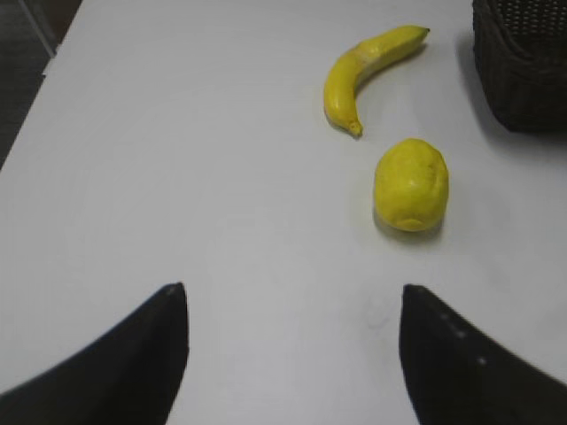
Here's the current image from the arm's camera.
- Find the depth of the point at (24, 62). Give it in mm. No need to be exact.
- 1992 mm.
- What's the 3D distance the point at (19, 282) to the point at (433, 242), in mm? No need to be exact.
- 383 mm.
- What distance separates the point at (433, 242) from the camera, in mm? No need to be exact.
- 397 mm.
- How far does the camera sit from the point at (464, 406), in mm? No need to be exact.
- 81 mm.
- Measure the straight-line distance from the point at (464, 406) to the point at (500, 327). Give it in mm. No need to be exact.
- 303 mm.
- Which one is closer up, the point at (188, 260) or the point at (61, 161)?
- The point at (188, 260).
